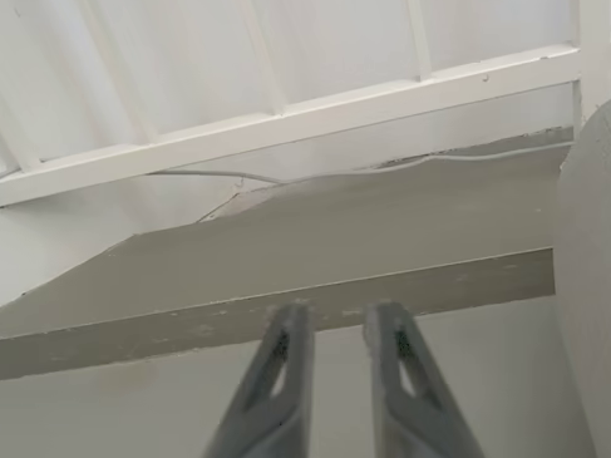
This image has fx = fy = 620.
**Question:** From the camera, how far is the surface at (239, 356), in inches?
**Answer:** 32.3 inches.

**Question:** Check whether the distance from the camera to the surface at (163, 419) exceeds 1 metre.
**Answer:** No.

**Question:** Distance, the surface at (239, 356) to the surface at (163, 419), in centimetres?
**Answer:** 12.6 centimetres.

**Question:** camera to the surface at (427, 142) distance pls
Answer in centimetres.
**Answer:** 102.1 centimetres.

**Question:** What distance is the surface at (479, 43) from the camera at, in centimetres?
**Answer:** 97.8 centimetres.

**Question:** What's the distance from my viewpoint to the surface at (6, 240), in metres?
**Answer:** 0.957 metres.

